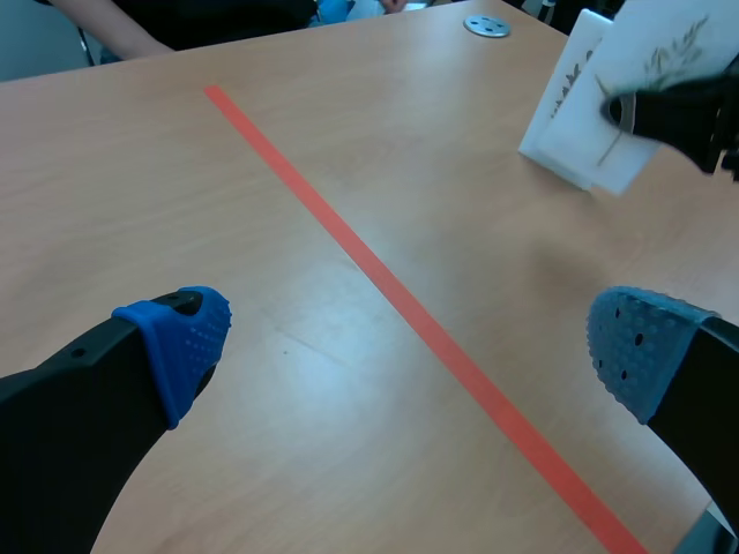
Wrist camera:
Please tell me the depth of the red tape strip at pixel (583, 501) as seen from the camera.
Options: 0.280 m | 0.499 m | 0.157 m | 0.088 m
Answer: 0.280 m
